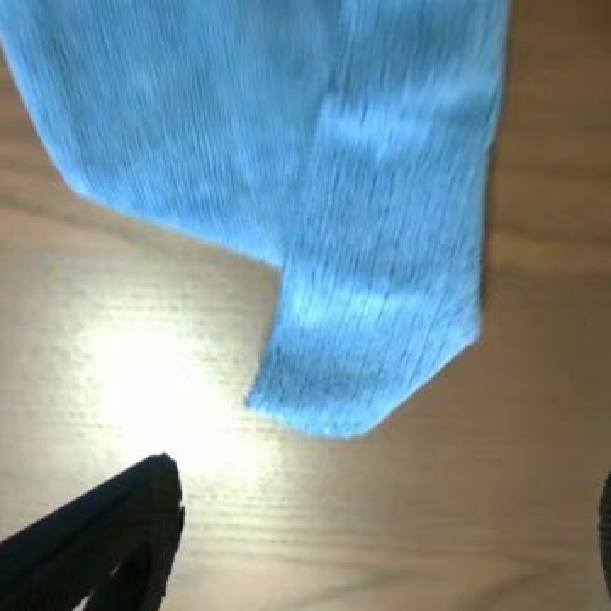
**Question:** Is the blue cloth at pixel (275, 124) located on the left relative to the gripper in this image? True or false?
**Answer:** True.

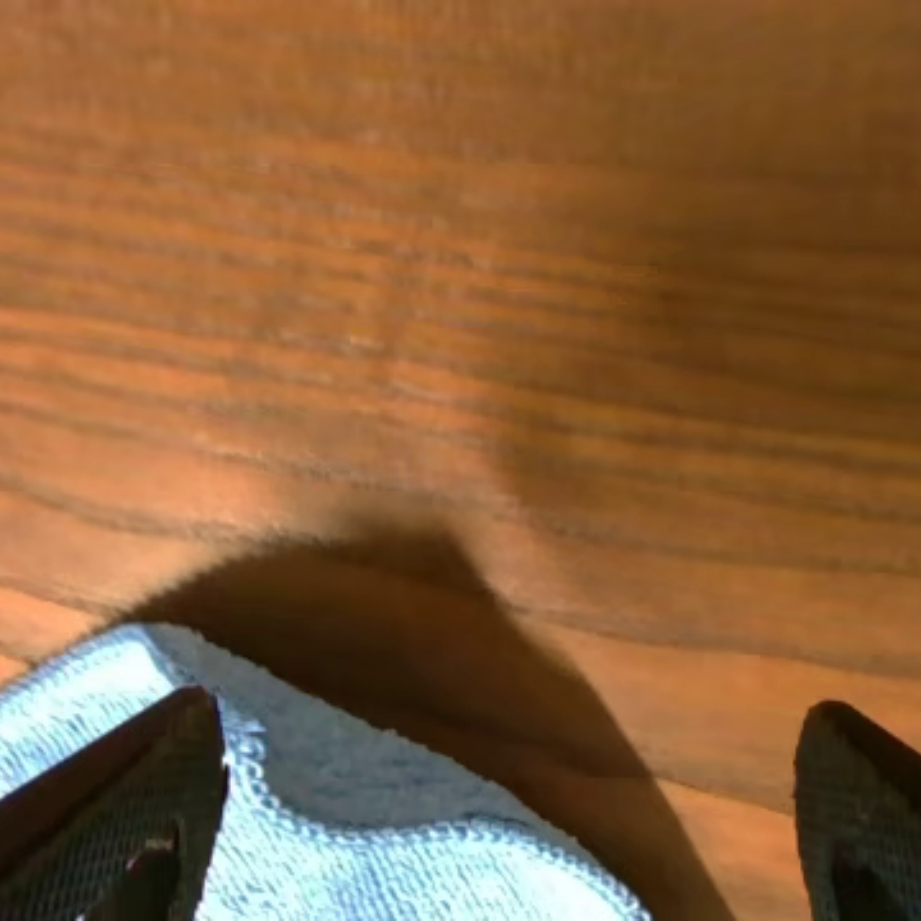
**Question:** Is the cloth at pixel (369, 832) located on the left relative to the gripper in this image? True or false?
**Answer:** True.

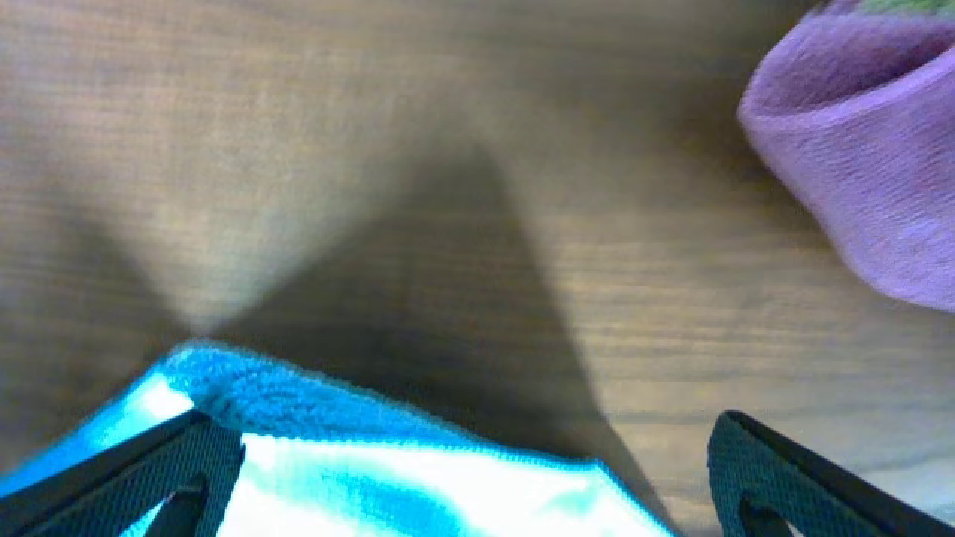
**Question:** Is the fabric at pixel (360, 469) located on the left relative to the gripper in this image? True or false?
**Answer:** True.

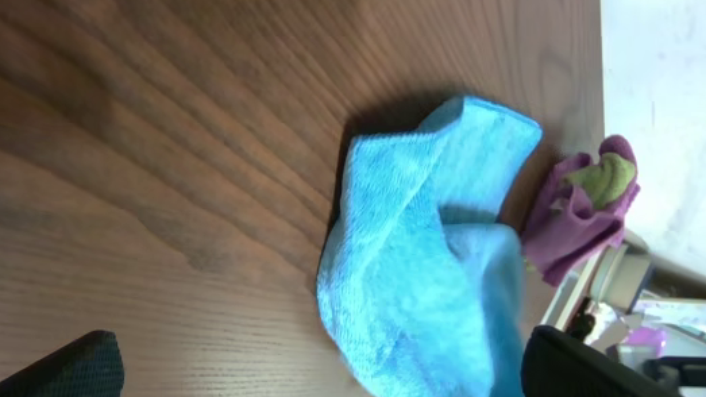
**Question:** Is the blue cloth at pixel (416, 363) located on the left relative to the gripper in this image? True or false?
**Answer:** False.

